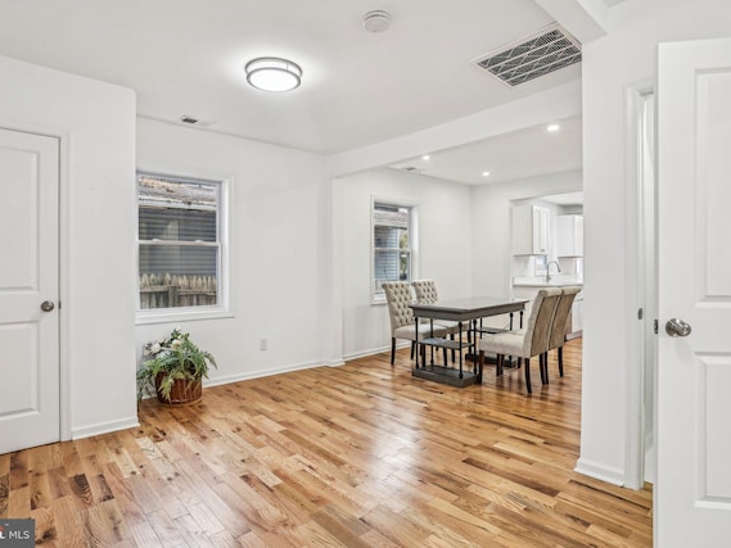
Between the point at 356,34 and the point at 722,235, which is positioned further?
the point at 356,34

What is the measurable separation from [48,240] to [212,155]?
181 cm

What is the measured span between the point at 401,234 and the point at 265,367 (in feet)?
9.57

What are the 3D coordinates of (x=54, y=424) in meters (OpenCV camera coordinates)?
(-2.14, 1.03, 2.94)

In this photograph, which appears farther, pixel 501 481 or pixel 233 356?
pixel 233 356

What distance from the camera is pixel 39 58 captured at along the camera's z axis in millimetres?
2779

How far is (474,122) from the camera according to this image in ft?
12.4

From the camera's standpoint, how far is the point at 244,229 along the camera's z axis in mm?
4546

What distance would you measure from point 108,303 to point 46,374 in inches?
23.6

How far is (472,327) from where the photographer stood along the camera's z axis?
5.52 metres

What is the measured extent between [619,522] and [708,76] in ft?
6.39

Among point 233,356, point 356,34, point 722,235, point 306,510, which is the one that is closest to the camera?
point 722,235

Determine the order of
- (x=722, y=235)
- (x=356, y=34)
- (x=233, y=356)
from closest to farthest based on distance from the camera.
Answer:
(x=722, y=235) < (x=356, y=34) < (x=233, y=356)

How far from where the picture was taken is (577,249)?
8520mm

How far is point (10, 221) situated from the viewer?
279 cm

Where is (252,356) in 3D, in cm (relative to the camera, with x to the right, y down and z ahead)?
(-121, 88, 463)

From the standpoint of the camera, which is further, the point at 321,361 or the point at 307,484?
the point at 321,361

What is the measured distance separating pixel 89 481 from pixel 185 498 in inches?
24.8

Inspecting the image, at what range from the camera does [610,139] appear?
241cm

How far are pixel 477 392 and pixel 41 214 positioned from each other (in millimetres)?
3799

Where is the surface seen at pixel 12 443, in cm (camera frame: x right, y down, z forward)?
(-231, 111, 278)

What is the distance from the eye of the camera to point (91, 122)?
10.1 ft

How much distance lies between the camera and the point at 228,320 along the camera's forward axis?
4426 mm
